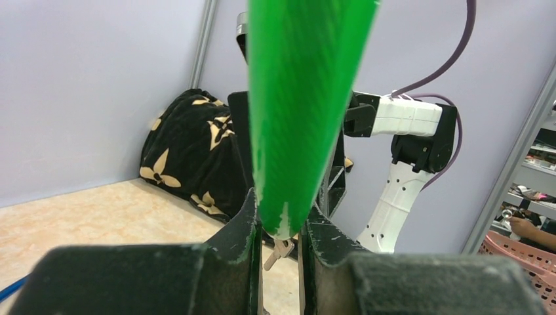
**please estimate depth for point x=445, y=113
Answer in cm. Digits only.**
48.2

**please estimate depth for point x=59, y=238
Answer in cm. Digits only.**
56.9

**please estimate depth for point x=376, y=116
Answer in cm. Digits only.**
38.9

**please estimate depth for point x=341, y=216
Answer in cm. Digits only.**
92.5

